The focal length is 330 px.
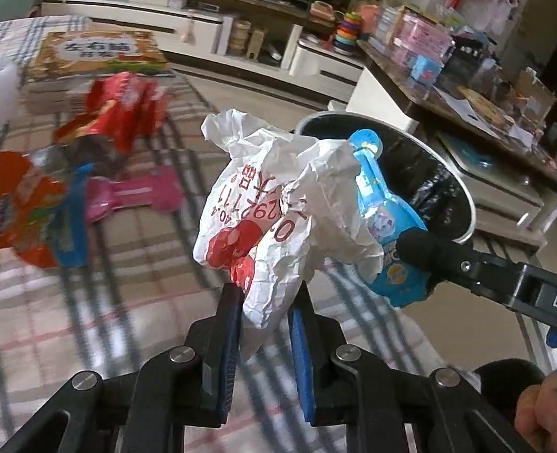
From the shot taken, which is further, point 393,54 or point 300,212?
point 393,54

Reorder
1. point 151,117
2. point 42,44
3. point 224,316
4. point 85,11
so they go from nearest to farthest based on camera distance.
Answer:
point 224,316
point 151,117
point 42,44
point 85,11

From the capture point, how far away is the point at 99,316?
149 millimetres

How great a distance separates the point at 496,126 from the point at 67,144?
1360mm

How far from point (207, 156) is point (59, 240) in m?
0.131

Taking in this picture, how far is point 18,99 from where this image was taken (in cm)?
21.8

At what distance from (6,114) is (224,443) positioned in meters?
0.317

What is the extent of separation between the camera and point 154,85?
228 mm

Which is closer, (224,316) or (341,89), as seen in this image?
(224,316)

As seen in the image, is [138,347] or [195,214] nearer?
[138,347]

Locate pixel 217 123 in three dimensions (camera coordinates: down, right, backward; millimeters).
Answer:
(-41, -24, -124)

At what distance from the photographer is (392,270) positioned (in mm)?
170

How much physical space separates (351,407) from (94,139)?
19.6 cm

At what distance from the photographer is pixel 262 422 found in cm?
14.4

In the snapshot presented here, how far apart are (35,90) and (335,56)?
1610mm

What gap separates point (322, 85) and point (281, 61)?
27.8 centimetres

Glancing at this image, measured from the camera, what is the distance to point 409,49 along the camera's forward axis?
40.12 inches

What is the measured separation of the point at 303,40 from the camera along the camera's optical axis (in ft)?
5.035

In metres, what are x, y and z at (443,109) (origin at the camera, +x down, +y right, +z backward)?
(-0.363, 0.529, -0.888)

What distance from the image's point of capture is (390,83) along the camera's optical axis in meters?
0.977

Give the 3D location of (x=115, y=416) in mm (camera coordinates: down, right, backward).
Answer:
(47, -39, -62)

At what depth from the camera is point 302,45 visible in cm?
152.1

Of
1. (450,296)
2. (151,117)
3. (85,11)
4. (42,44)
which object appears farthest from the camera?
(85,11)
